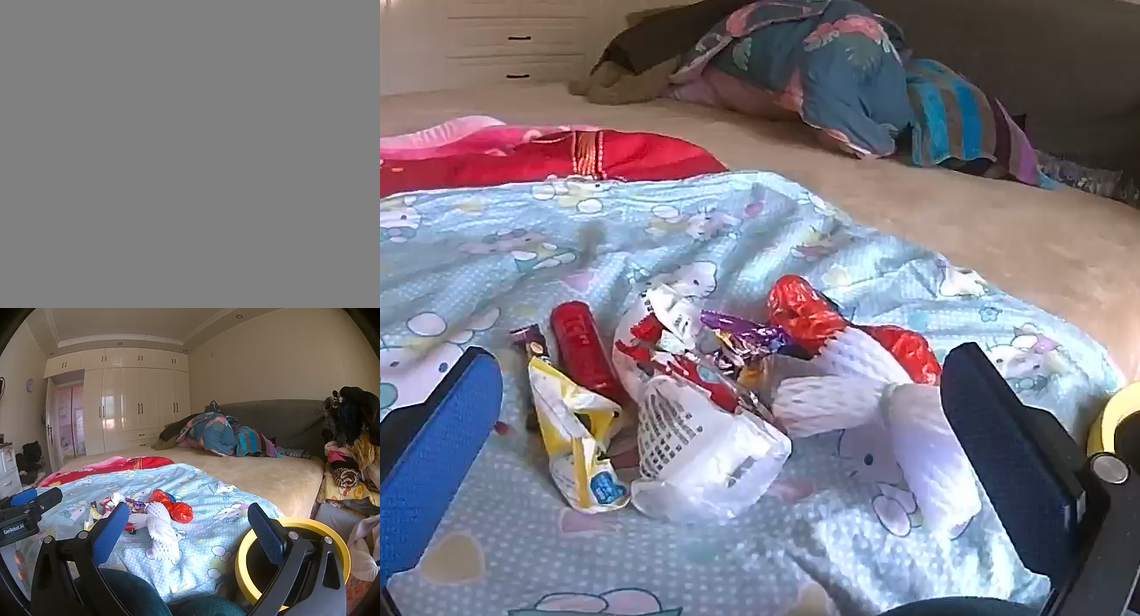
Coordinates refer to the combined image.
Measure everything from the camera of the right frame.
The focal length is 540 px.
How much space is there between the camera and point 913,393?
0.949 feet

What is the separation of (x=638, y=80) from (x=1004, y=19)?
1.296 meters

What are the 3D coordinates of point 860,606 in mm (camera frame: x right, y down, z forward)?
(53, 156, 242)

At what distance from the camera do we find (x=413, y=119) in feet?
3.384

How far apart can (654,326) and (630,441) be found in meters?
0.074

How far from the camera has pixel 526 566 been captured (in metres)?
0.218

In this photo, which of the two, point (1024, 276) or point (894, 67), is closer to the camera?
point (1024, 276)

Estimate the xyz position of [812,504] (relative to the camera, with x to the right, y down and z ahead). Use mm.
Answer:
(30, 109, 281)

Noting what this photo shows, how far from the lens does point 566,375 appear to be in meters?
0.349

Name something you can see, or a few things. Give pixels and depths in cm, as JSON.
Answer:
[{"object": "grey headboard", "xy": [1062, 49], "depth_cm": 141.5}, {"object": "white plastic bag", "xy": [705, 440], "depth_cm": 25.5}, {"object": "yellow wrapper", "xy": [575, 431], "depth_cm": 28.4}, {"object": "red blanket", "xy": [453, 171], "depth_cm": 66.4}, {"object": "red tube", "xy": [584, 354], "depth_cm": 35.6}, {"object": "beige bed", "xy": [1018, 232], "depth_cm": 86.2}]

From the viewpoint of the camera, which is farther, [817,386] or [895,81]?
[895,81]

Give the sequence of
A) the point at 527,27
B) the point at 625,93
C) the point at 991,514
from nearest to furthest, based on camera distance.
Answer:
the point at 991,514 < the point at 625,93 < the point at 527,27

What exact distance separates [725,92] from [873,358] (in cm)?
145.0

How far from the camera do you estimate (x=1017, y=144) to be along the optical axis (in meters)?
1.189

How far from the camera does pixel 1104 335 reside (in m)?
0.560

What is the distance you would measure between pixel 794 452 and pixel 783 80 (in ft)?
3.573

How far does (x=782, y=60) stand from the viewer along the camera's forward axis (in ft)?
4.130

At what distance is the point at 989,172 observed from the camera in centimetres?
120.8
